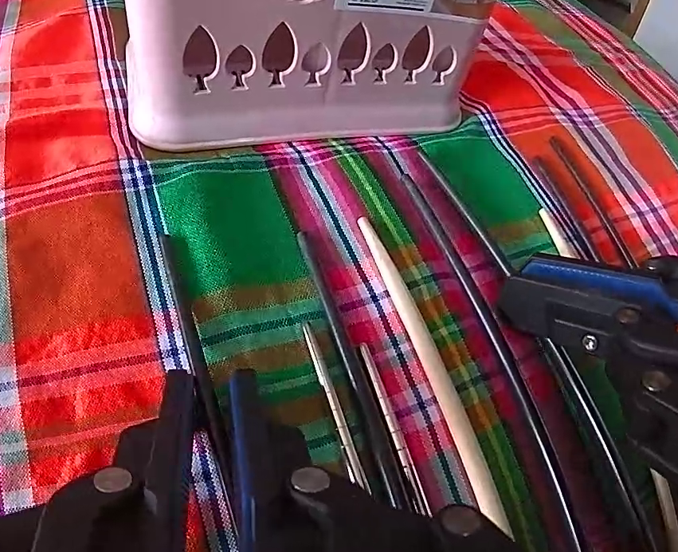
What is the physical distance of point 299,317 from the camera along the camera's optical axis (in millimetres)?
142

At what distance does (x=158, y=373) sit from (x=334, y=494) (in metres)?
0.067

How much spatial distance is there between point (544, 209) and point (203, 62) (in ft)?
0.478

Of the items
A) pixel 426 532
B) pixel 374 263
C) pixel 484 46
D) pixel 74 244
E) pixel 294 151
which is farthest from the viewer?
pixel 484 46

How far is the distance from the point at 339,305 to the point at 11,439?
0.101 m

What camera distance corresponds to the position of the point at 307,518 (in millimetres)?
73

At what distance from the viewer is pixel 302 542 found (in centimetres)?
6.8

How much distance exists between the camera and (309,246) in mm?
154

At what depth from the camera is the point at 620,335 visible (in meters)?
0.112

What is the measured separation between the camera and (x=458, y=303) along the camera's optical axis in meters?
0.157

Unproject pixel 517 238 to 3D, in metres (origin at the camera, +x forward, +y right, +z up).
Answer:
(0.180, 0.070, 0.013)

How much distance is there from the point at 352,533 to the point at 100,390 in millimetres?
81

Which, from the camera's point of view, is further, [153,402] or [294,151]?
[294,151]

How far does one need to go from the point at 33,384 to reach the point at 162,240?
0.059m

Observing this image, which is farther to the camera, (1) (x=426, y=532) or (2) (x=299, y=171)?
(2) (x=299, y=171)

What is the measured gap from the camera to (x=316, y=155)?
0.593 feet

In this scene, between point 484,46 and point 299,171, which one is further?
point 484,46

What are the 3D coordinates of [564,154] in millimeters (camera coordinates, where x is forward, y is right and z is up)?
(217, 114, 56)

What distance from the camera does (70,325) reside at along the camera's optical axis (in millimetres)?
122

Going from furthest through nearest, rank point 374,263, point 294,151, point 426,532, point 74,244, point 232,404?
point 294,151 > point 374,263 > point 74,244 > point 232,404 > point 426,532

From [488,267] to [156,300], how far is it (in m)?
0.112

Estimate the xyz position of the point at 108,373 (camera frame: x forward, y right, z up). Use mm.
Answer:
(118, -60, -27)

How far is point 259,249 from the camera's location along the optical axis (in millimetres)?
150
